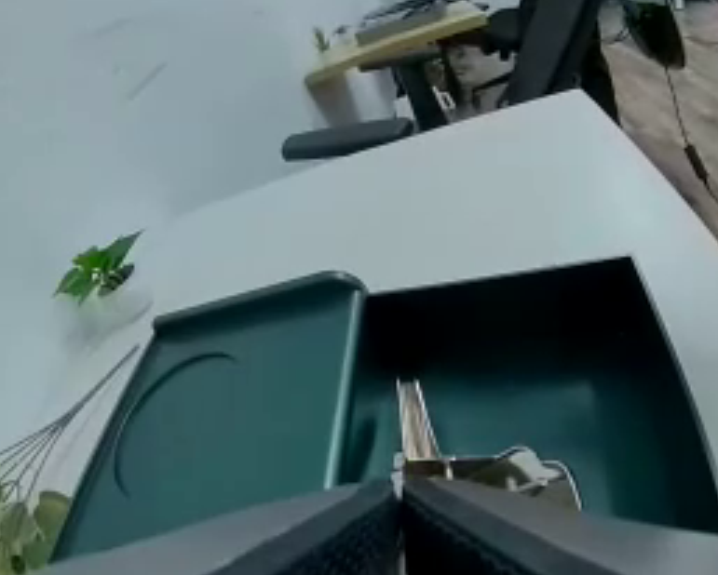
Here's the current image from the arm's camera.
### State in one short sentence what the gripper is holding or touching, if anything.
The gripper's jaws are closed around or right up against a thin metallic object with a wire-like loop.

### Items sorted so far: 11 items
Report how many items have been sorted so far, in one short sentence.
So far, 11 items have been sorted.

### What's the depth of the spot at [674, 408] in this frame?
roughly 0.130 meters

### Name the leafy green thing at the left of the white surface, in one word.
Plant

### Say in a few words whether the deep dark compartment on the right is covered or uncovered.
Uncovered on top

